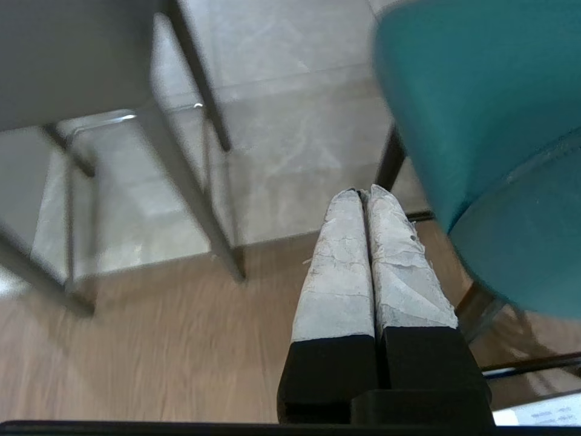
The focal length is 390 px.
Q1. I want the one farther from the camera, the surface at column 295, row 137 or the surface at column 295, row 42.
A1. surface at column 295, row 42

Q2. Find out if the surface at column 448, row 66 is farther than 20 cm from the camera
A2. yep

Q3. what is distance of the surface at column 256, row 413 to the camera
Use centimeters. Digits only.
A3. 79.4

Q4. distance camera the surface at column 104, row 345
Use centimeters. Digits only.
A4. 89.3

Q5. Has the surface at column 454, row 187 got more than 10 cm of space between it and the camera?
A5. yep

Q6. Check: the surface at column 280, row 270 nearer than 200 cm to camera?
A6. yep

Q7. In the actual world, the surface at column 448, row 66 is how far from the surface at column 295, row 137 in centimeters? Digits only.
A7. 82.3

